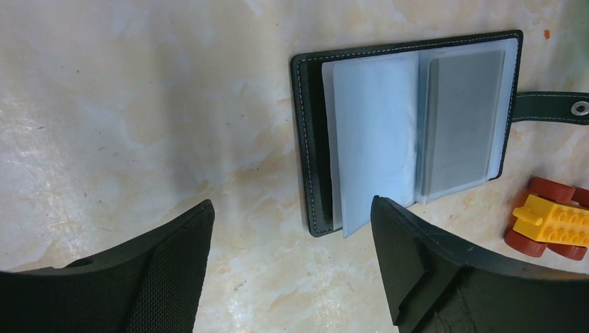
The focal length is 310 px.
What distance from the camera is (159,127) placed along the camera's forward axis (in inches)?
5.60

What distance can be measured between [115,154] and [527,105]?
0.26m

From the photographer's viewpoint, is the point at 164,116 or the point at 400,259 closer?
the point at 400,259

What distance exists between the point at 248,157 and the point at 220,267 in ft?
0.22

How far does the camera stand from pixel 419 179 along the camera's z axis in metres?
0.20

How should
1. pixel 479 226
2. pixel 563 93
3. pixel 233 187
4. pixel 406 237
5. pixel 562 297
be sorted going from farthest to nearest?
pixel 479 226
pixel 563 93
pixel 233 187
pixel 406 237
pixel 562 297

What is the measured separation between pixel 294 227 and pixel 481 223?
164 mm

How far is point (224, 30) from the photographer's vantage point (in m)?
0.14

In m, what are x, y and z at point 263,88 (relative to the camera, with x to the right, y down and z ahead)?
(-0.016, -0.039, 0.153)

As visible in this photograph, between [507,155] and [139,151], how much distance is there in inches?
9.90

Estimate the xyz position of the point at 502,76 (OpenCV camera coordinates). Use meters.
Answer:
(0.131, -0.057, 0.192)

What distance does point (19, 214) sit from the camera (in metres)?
0.13

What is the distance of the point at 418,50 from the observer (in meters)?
0.17

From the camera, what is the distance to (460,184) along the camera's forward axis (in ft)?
0.68

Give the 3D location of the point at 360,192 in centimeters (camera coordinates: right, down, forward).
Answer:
(3.8, 1.5, 17.5)

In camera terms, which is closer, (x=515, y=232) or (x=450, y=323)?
(x=450, y=323)

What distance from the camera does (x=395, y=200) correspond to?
0.19m

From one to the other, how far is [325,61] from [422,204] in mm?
115

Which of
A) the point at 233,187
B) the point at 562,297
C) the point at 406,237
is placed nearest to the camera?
the point at 562,297

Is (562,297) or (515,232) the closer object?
(562,297)

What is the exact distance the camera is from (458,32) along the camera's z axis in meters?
0.18

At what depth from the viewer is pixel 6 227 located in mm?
133

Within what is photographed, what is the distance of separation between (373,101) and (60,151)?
14.9 centimetres
